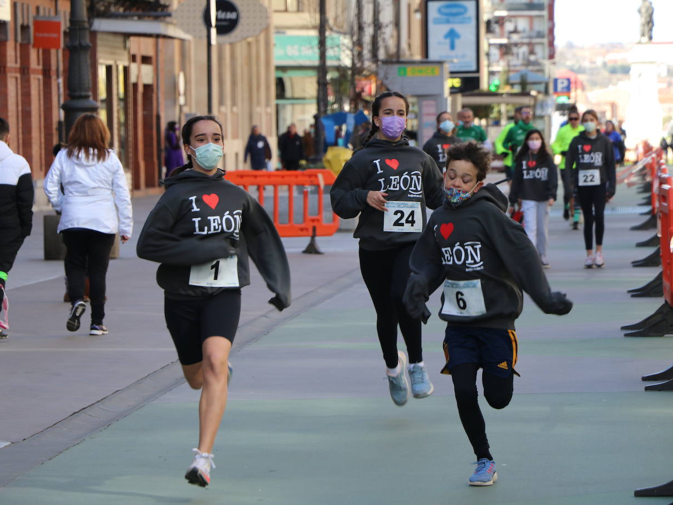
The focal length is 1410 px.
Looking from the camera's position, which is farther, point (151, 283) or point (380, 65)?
point (380, 65)

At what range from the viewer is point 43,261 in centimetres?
1753

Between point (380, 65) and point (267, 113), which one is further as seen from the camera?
point (267, 113)

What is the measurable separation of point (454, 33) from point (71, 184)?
31.2 metres

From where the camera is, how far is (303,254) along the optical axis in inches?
735

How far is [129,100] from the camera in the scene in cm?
3522

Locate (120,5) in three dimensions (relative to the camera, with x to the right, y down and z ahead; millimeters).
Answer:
(-5047, -5789, 33097)

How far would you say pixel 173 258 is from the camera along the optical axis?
6.36 m

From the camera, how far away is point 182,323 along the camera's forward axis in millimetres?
6387

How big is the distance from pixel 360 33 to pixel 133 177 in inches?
282

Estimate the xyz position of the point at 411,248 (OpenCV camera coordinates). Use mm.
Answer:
(430, -24, 8120)

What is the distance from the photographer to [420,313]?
6326 millimetres

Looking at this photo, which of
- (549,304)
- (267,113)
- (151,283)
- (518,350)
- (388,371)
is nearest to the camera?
(549,304)

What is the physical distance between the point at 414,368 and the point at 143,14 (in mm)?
23972

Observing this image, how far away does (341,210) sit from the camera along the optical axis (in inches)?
321

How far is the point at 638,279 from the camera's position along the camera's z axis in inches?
611

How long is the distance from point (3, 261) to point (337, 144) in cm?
2600

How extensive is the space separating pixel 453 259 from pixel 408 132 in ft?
93.0

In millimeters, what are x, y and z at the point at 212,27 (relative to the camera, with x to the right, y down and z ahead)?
(-1401, -2538, 15977)

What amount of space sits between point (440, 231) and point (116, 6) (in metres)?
27.9

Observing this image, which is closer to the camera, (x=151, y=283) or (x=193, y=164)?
(x=193, y=164)

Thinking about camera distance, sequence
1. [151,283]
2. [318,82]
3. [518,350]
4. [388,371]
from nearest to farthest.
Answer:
[388,371]
[518,350]
[151,283]
[318,82]

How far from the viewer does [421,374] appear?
8.11 meters
